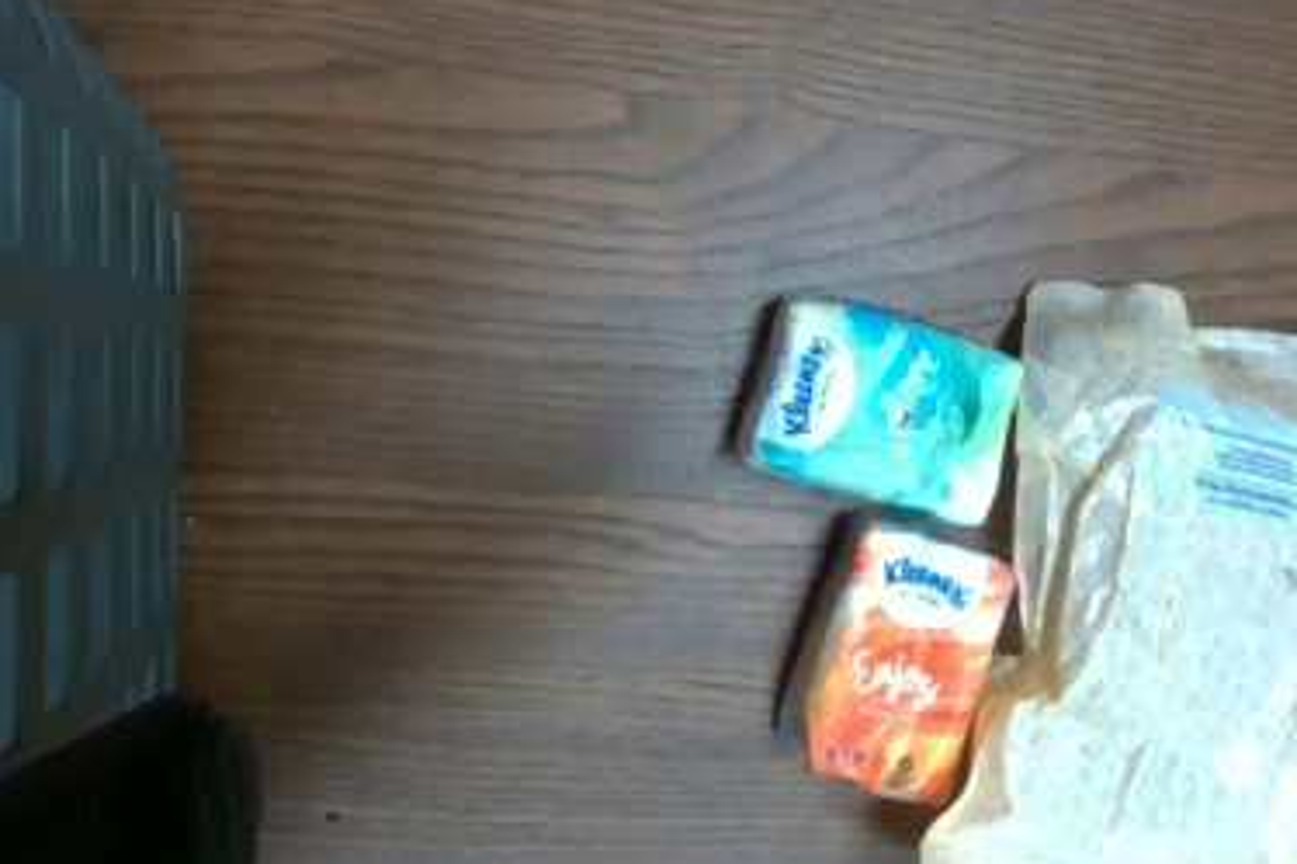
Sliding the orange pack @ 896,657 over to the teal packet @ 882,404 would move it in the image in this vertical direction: up.
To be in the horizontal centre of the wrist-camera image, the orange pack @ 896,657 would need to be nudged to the left.
